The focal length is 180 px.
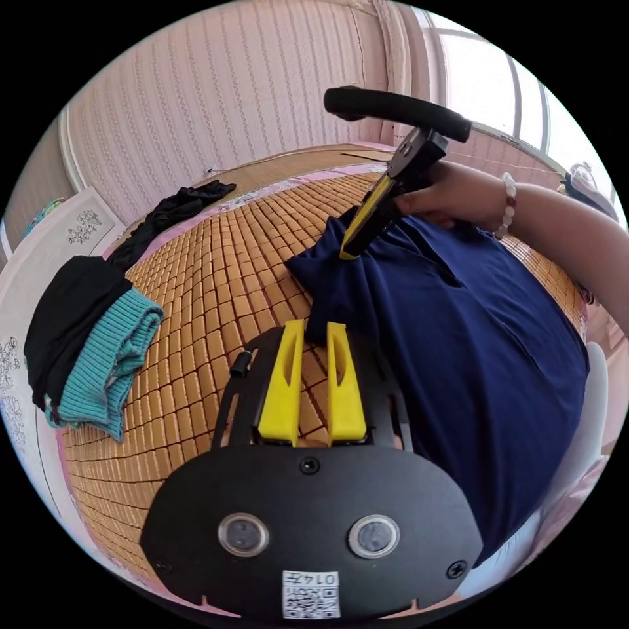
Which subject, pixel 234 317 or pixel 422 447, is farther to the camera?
pixel 234 317

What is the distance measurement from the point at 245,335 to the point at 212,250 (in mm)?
238

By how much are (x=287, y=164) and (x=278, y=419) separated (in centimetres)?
114.4

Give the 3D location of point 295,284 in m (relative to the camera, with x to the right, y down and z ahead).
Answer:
(-0.031, -0.053, 0.264)

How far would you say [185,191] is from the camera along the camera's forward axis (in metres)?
0.50

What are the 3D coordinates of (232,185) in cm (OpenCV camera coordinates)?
(-37.2, -59.6, 62.5)

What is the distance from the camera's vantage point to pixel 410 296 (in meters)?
0.23

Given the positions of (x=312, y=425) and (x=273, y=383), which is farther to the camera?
(x=312, y=425)

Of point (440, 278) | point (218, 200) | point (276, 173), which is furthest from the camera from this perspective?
point (276, 173)

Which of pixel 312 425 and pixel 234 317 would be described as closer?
pixel 312 425

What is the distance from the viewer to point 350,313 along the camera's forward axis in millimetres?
215

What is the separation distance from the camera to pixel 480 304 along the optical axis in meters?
0.20

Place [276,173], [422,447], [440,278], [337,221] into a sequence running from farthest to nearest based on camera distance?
[276,173] > [337,221] > [440,278] > [422,447]

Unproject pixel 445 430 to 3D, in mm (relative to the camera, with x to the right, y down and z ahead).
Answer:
(126, 107, 134)

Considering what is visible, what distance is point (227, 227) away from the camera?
401mm

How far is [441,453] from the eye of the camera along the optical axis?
0.12 m

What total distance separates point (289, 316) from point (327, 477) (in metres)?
0.20

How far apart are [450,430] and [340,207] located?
0.46 m

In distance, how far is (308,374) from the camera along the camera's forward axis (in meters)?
0.19

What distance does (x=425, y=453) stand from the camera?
12.8cm

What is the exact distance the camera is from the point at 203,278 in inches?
11.40

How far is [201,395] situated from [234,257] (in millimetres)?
249

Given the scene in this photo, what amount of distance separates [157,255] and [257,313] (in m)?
0.47
